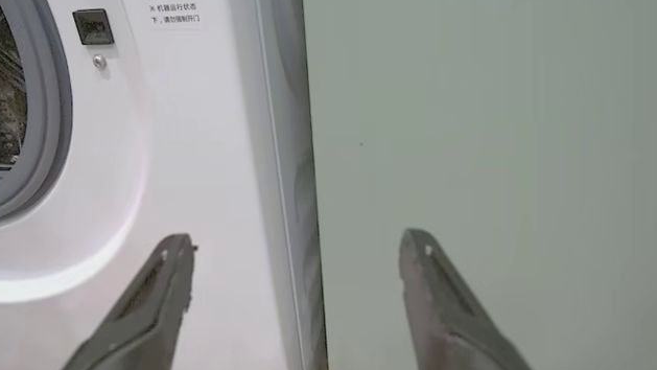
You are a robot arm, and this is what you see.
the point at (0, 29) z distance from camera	26.9 inches
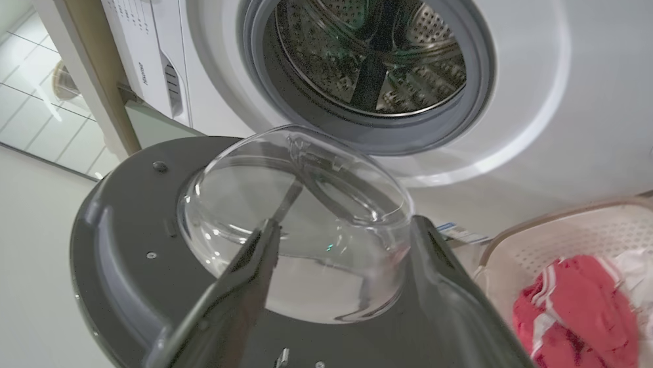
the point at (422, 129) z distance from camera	20.9 inches
